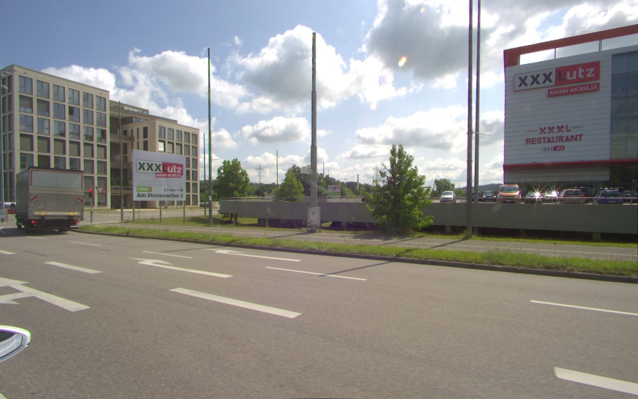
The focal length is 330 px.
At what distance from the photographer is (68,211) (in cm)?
1951

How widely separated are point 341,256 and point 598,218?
13458 mm

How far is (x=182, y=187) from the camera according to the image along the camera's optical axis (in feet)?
104

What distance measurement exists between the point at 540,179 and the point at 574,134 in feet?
29.2

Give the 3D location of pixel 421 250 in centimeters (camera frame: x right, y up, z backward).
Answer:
(323, -136, -1031)

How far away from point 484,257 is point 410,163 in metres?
7.47

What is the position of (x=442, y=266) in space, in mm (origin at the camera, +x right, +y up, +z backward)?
(3300, -1575, -8723)

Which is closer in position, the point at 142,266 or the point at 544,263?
the point at 544,263

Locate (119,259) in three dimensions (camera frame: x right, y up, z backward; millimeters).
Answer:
(-6044, -1557, -9877)

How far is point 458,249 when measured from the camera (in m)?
10.8

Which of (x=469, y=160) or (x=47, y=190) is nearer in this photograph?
(x=469, y=160)

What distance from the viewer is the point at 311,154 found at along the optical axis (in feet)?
54.4

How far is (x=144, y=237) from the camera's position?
54.9 ft

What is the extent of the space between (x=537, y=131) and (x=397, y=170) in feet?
194

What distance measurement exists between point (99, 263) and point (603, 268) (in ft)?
41.2

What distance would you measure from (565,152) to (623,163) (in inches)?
354

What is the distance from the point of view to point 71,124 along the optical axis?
6963 centimetres

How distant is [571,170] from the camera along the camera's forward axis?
57825 millimetres

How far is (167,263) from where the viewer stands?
9009mm

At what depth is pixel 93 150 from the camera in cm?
7339

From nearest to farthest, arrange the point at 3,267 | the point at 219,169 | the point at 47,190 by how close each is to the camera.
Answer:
the point at 3,267 → the point at 47,190 → the point at 219,169

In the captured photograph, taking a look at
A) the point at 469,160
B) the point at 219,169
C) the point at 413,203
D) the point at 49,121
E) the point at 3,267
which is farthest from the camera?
the point at 49,121

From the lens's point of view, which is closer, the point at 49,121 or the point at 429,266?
the point at 429,266
